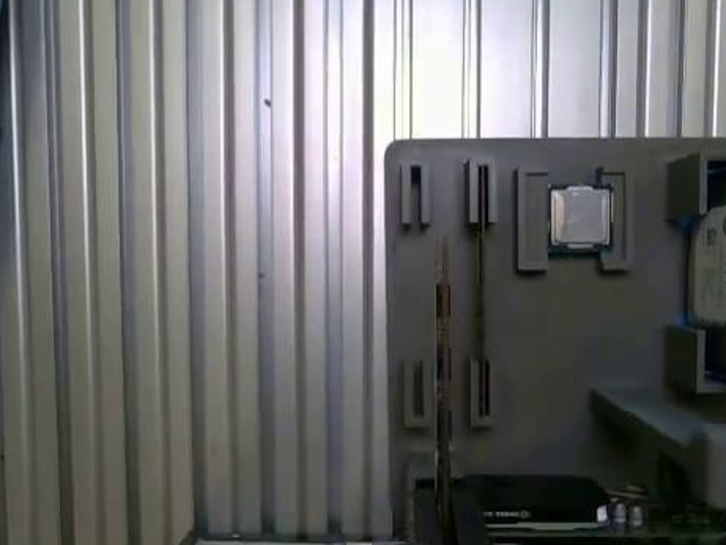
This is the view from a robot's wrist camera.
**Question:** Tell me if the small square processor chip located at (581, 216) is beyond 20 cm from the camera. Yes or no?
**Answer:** Yes

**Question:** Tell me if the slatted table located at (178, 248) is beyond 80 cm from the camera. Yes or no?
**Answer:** No

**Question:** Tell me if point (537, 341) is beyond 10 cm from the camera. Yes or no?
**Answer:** Yes

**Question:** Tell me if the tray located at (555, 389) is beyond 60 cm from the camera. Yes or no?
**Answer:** No

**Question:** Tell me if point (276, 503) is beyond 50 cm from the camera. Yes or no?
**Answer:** No

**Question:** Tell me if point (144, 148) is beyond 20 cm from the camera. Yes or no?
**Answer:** Yes

